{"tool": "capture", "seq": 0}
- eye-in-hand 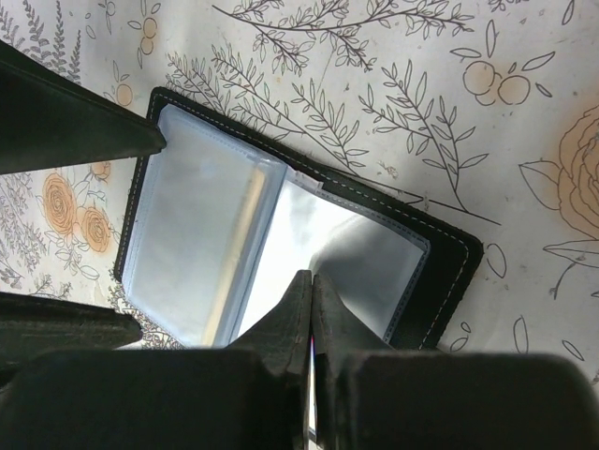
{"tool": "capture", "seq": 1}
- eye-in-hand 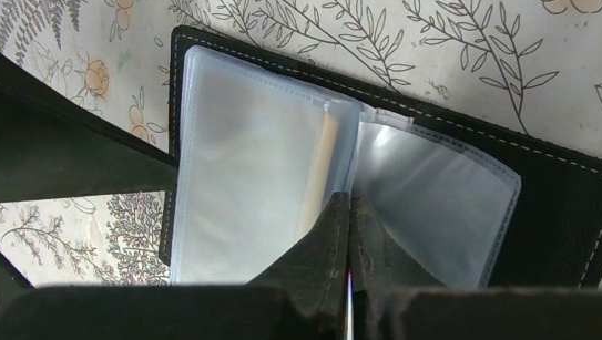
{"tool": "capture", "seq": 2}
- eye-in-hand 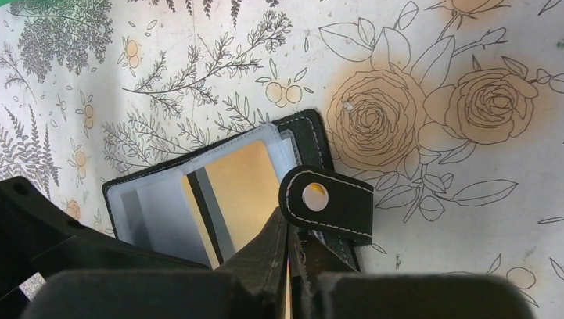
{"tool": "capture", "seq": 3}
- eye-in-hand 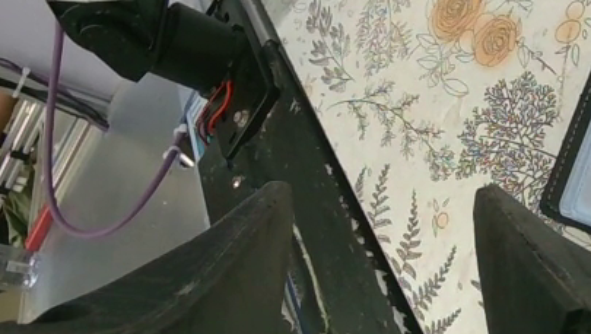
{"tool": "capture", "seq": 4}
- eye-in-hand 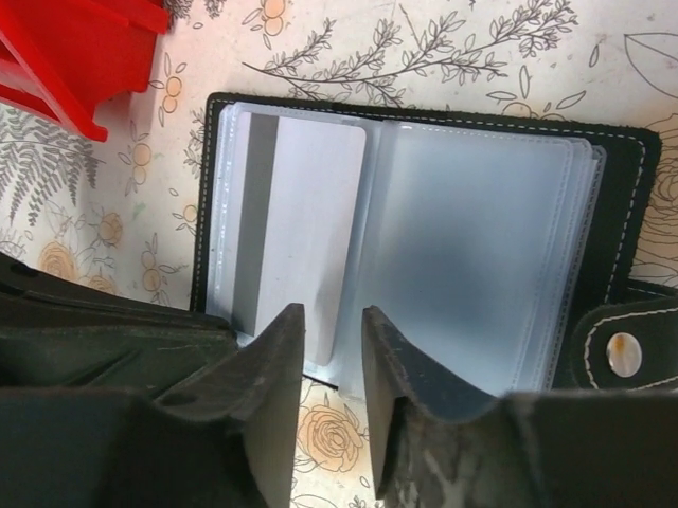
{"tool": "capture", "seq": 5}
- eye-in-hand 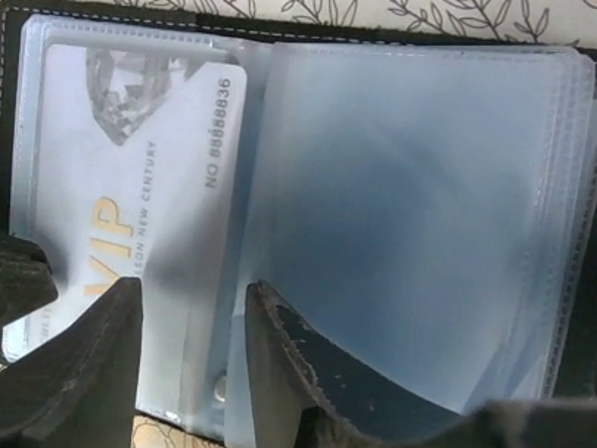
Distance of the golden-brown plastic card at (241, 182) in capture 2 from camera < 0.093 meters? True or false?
False
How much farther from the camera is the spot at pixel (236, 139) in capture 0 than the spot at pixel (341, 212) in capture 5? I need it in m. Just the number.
0.029
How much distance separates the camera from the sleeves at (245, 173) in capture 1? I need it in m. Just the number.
0.169
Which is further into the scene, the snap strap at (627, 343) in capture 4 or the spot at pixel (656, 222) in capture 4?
spot at pixel (656, 222) in capture 4
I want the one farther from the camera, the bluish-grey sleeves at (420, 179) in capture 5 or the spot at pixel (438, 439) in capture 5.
bluish-grey sleeves at (420, 179) in capture 5
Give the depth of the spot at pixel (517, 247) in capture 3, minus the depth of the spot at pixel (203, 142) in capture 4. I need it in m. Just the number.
-0.091
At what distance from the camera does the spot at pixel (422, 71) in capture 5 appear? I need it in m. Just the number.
0.130
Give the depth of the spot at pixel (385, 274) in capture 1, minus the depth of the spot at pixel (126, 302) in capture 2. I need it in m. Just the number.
0.051
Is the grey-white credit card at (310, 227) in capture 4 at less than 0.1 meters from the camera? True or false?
False
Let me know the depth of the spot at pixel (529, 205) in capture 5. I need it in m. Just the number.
0.128
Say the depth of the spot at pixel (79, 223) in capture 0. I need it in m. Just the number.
0.251
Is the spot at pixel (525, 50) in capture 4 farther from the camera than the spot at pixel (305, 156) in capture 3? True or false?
False
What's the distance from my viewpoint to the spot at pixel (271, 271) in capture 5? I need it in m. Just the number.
0.146
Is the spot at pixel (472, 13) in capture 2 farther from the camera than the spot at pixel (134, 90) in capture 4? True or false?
False
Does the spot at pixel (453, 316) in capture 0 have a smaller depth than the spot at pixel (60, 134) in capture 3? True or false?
True
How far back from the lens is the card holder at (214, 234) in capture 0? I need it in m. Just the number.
0.172
